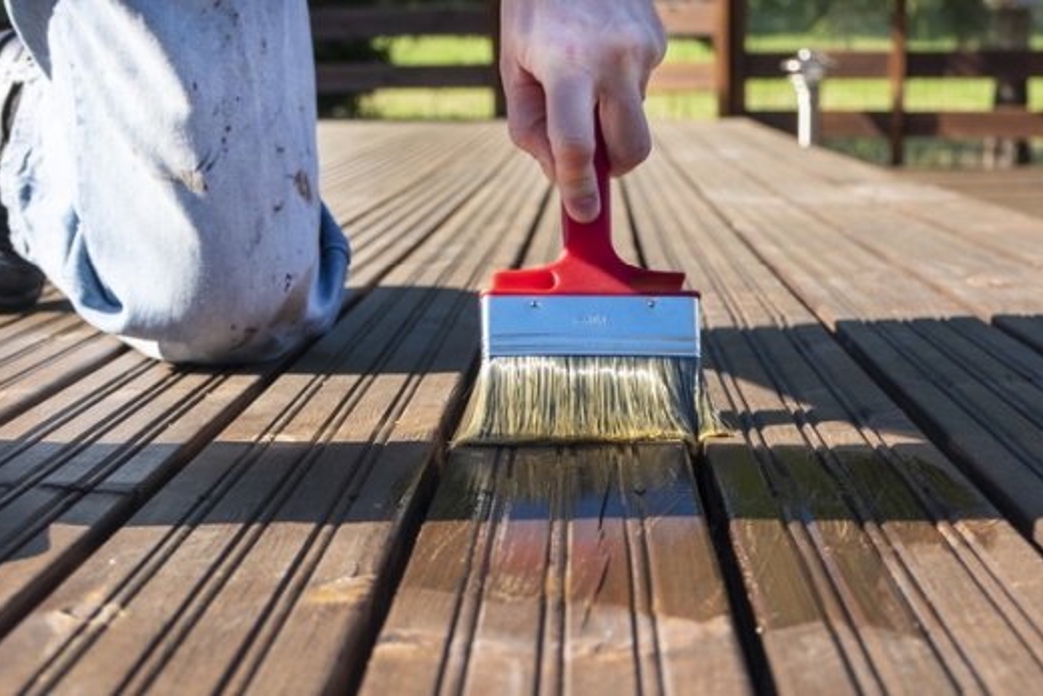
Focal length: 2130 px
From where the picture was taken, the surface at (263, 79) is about 1118 mm away.
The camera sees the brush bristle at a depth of 988 mm.
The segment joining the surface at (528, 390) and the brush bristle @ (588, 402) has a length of 29 mm.
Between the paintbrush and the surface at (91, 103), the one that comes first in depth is the paintbrush.
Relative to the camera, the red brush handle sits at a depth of 976 mm.
